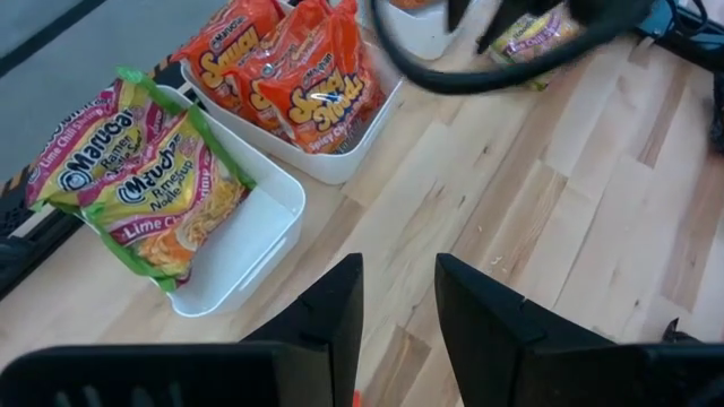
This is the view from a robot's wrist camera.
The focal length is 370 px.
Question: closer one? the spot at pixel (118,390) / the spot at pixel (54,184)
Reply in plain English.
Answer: Between the spot at pixel (54,184) and the spot at pixel (118,390), the nearer to the camera turns out to be the spot at pixel (118,390).

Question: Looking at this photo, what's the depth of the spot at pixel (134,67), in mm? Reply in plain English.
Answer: The spot at pixel (134,67) lies at roughly 1450 millimeters from the camera.

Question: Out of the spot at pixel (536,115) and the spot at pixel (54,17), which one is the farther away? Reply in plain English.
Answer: Ranking the spot at pixel (536,115) and the spot at pixel (54,17) by depth, the farther comes out as the spot at pixel (54,17).

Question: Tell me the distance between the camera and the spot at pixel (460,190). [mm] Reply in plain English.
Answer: The camera is separated from the spot at pixel (460,190) by 427 millimeters.

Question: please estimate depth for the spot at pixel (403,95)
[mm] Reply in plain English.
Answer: The distance from the camera to the spot at pixel (403,95) is 472 millimeters.

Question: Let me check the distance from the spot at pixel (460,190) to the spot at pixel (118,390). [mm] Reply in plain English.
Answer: The distance separating the spot at pixel (460,190) and the spot at pixel (118,390) is roughly 415 millimeters.

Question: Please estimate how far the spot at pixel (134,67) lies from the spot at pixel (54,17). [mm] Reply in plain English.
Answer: The segment joining the spot at pixel (134,67) and the spot at pixel (54,17) has a length of 439 millimeters.

